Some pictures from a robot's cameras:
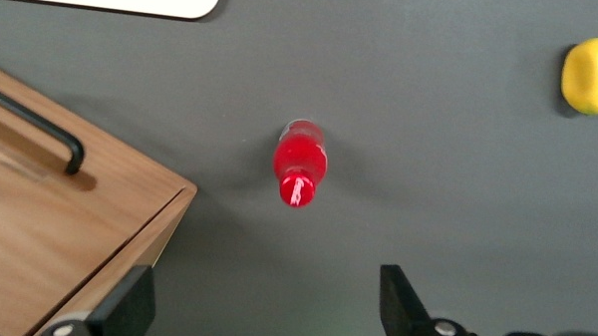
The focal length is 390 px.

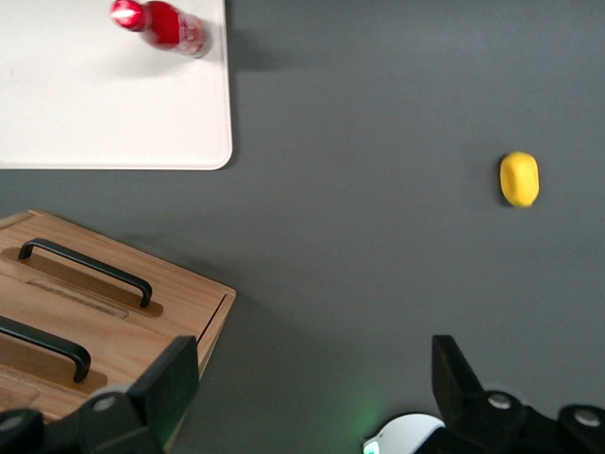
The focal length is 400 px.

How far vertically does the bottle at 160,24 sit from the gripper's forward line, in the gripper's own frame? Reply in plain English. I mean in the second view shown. To bring the jaws onto the bottle at 160,24 vertically in the wrist view, the gripper should travel 210 millimeters up.
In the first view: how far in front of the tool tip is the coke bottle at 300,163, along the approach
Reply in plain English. Only counting the approach direction, the coke bottle at 300,163 is forward of the fingertip plane by 178 millimeters.
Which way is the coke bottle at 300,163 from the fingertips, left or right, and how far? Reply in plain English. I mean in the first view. The lateral shift required before the jaws line up with the coke bottle at 300,163 is 20 millimeters to the right.
